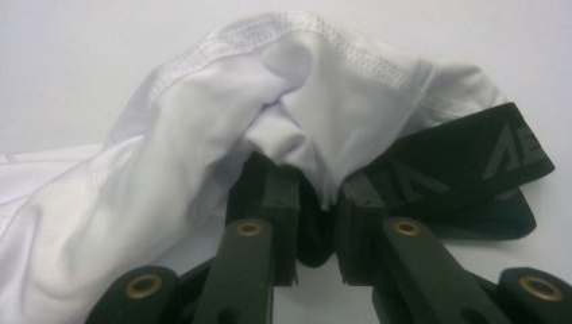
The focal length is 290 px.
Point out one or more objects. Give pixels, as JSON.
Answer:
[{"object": "black elastic band", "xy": [464, 177]}]

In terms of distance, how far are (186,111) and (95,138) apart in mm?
104

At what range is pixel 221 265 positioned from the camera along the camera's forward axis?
6.1 cm

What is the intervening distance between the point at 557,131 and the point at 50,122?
29.5 cm

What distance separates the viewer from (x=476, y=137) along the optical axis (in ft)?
0.410

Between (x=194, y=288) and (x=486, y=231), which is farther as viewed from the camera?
(x=486, y=231)

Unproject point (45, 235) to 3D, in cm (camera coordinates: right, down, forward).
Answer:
(-9.6, 2.9, 11.7)

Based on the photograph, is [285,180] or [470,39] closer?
[285,180]

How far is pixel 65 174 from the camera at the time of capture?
14.5cm

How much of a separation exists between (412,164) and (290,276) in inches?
2.89

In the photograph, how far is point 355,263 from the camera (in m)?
0.081

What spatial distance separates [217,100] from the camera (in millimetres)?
96

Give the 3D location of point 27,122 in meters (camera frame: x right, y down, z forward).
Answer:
(-0.152, -0.024, 0.172)

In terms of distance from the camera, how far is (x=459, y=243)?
12.6 centimetres

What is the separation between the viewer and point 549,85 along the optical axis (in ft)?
0.597

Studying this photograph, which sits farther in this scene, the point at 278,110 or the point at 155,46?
the point at 155,46

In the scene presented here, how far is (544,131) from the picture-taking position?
167mm

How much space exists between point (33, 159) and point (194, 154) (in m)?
0.123
